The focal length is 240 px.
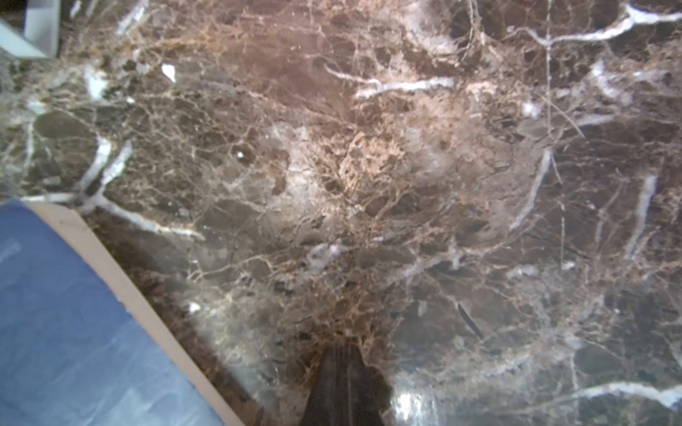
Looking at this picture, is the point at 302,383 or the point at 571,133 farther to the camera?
the point at 571,133

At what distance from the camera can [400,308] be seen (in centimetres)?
10.2

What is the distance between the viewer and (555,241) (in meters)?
0.112

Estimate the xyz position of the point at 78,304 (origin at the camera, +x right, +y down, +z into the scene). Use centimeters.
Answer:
(-10.1, 3.3, 9.0)

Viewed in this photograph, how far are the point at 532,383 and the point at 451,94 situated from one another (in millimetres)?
126

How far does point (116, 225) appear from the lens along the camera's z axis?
98 mm

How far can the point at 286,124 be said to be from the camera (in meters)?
0.109

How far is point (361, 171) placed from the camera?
10.9 centimetres

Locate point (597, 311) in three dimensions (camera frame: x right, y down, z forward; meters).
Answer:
(0.116, 0.042, 0.109)

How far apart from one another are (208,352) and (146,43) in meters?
0.128

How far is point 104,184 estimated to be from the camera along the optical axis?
100mm

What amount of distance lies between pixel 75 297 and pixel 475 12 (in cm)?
21.2

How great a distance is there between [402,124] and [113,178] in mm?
127

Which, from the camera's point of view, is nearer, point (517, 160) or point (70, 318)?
point (70, 318)

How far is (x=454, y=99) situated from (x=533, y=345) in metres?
0.110

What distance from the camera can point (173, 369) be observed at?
0.296 ft

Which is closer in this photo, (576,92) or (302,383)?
(302,383)

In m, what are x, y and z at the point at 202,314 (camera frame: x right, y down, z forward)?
(-0.056, 0.038, 0.096)

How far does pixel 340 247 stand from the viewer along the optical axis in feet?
0.340

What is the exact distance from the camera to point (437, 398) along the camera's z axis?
9.8 cm

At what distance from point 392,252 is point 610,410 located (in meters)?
0.114
